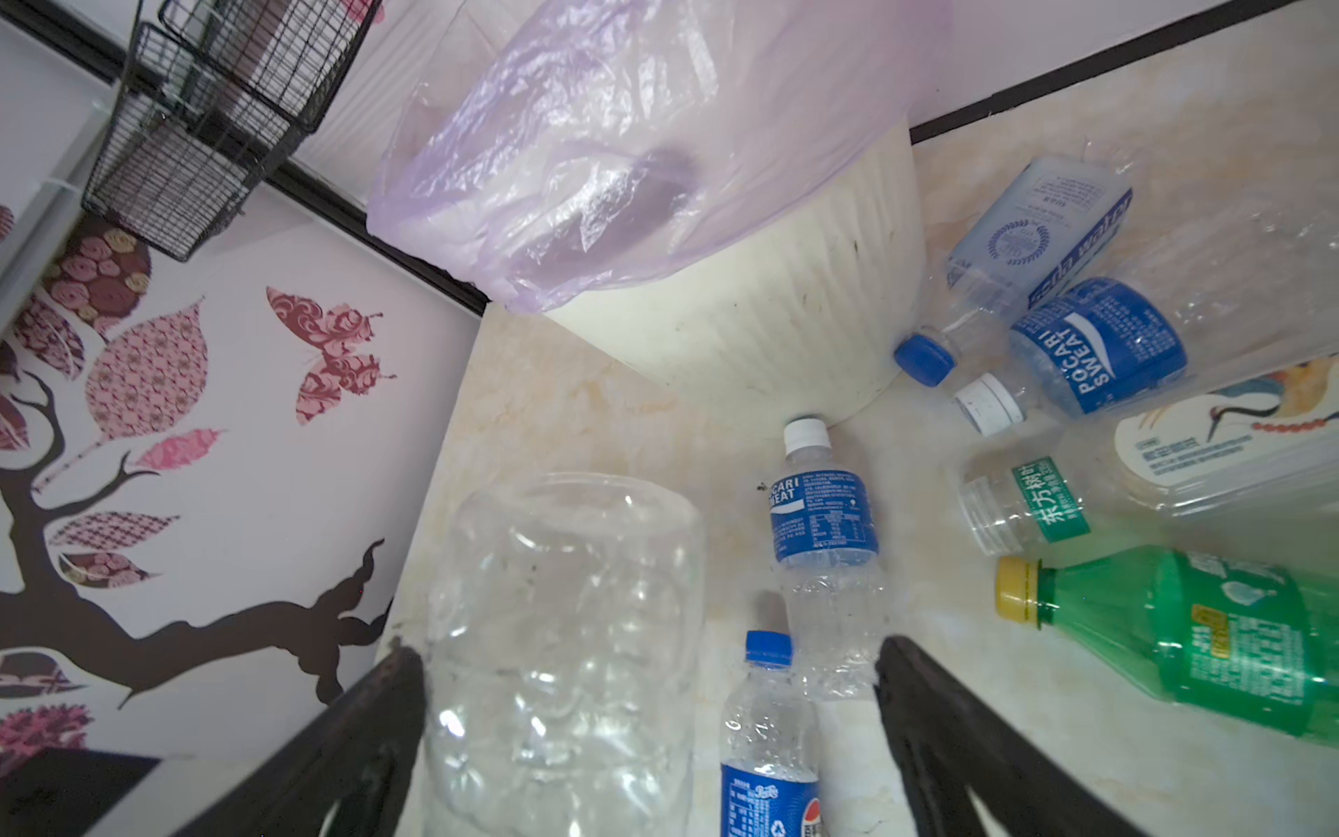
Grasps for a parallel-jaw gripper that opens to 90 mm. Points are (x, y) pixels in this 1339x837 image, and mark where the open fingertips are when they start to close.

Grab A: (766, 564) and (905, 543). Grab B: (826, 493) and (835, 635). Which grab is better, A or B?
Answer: A

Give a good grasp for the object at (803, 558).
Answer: [[767, 527], [878, 476]]

